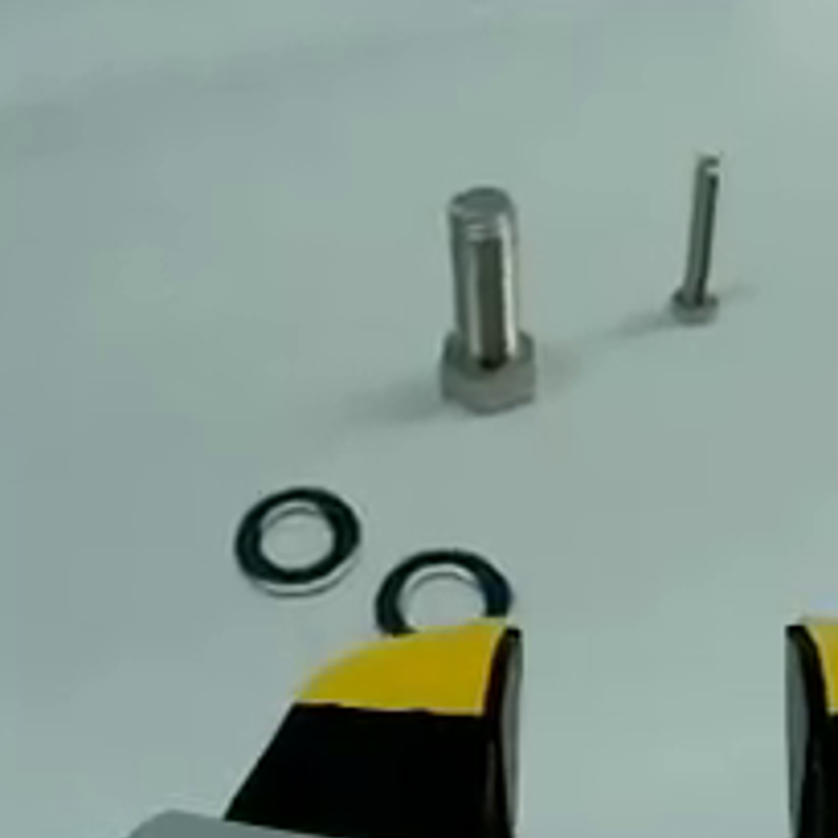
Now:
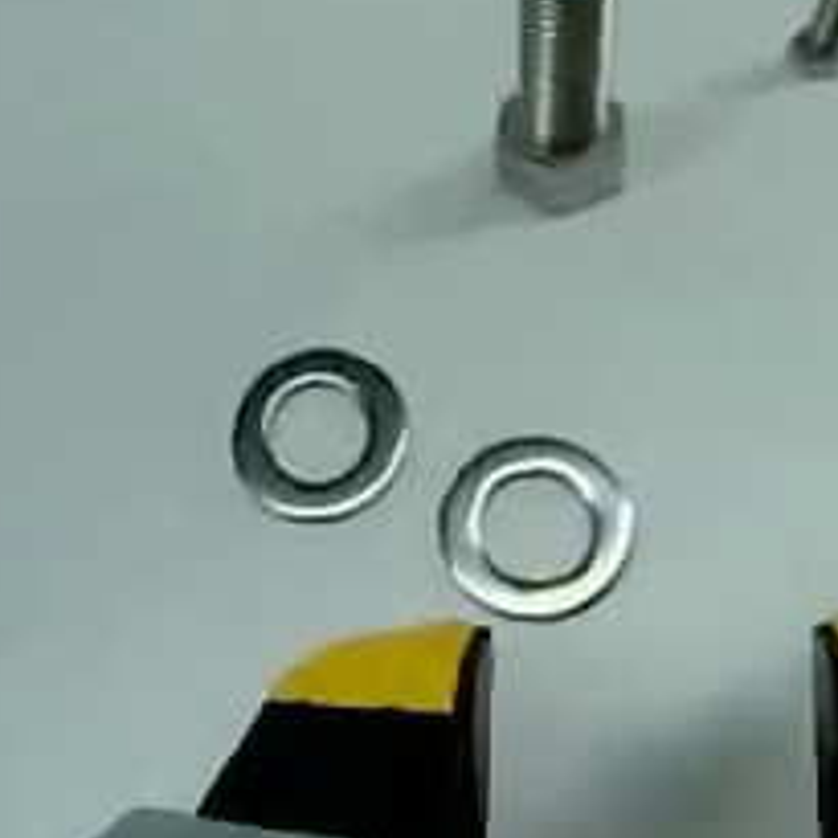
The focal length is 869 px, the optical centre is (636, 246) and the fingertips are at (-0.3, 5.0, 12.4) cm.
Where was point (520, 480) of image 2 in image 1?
[440, 579]
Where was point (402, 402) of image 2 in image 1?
[358, 527]
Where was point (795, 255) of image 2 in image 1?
[661, 441]
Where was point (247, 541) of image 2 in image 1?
[237, 609]
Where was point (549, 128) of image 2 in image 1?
[476, 350]
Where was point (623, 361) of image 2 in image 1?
[523, 508]
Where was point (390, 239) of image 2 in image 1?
[355, 421]
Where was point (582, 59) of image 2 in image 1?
[493, 296]
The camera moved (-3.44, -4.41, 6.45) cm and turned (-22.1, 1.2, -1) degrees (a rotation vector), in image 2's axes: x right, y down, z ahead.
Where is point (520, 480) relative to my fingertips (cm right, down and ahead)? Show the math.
Same point in image 1: (440, 579)
Lens distortion: too large to triangulate
Depth ≈ 16.1 cm
Right of the camera ≈ -2.2 cm
Down from the camera ≈ 4.5 cm
From the fingertips = (right, down, depth) - fingertips = (-2.2, 4.5, 16.1) - (-0.3, 5.0, 12.4) = (-1.9, -0.5, 3.7) cm
Between the fingers? no
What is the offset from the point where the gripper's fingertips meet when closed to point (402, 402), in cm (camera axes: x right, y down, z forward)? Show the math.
Same point in image 1: (358, 527)
Lens distortion: too large to triangulate
Depth ≈ 16.7 cm
Right of the camera ≈ -4.7 cm
Down from the camera ≈ 3.1 cm
From the fingertips = (right, down, depth) - fingertips = (-4.7, 3.1, 16.7) - (-0.3, 5.0, 12.4) = (-4.4, -1.9, 4.3) cm
Between the fingers? no
